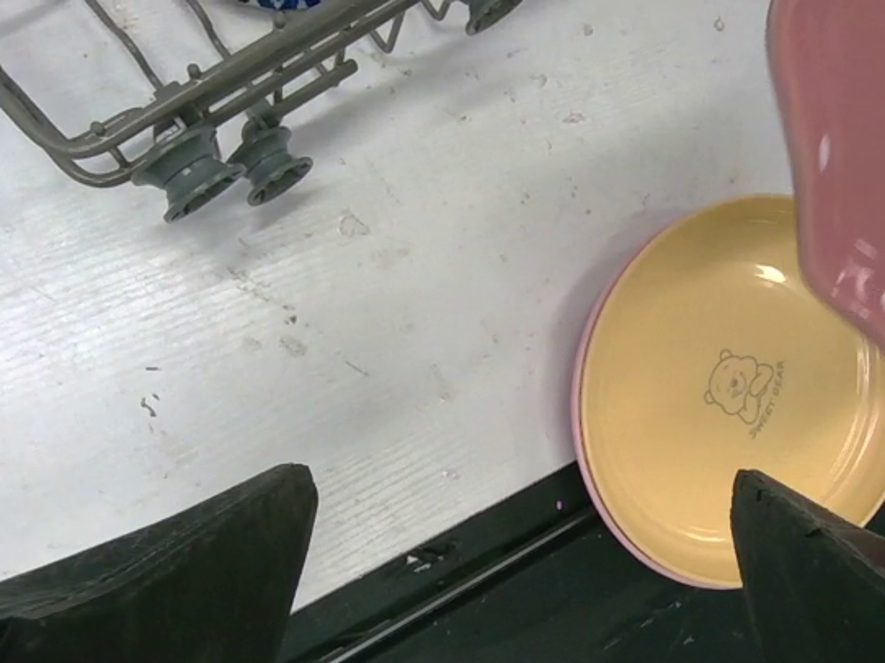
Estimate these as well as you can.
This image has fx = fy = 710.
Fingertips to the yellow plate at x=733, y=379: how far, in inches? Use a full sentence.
The distance from the fingertips to the yellow plate at x=733, y=379 is 10.0 inches.
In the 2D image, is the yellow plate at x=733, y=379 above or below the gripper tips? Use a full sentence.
The yellow plate at x=733, y=379 appears above the gripper tips in the 2D image.
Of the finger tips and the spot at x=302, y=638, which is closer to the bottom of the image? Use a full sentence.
The spot at x=302, y=638 is closer to the bottom edge than the finger tips.
